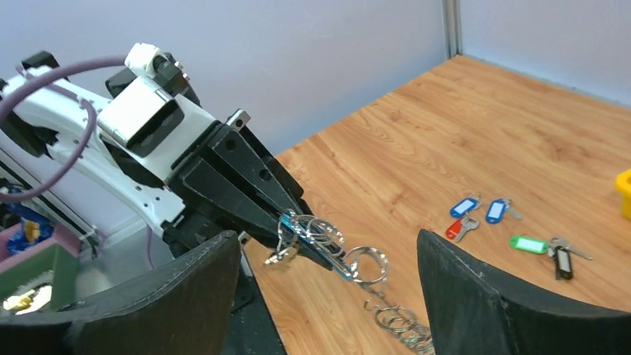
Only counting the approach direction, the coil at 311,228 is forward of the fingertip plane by 5.8 cm.
